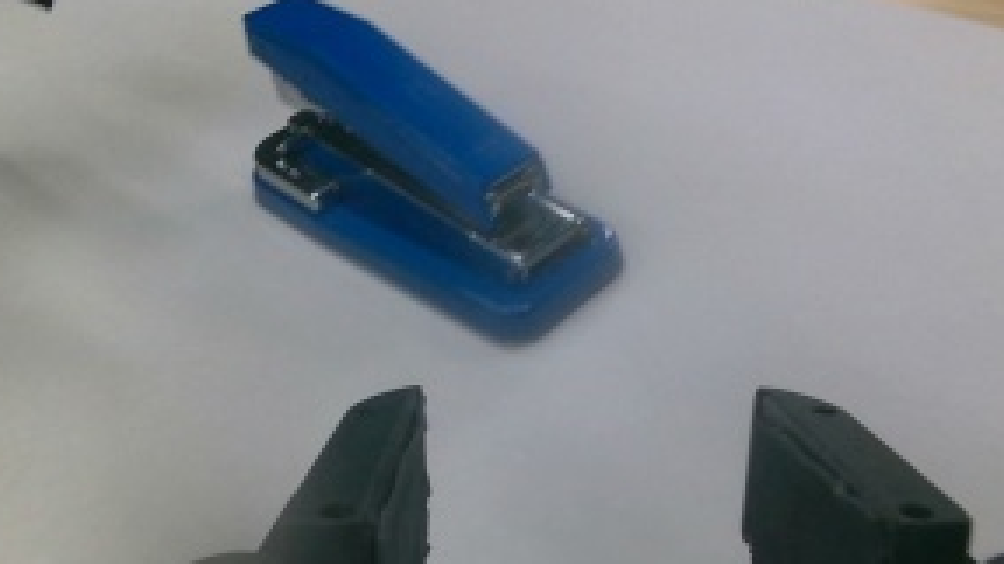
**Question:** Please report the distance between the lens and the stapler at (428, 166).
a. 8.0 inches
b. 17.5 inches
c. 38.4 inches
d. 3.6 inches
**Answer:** a

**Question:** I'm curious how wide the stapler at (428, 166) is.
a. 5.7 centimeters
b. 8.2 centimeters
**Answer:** a

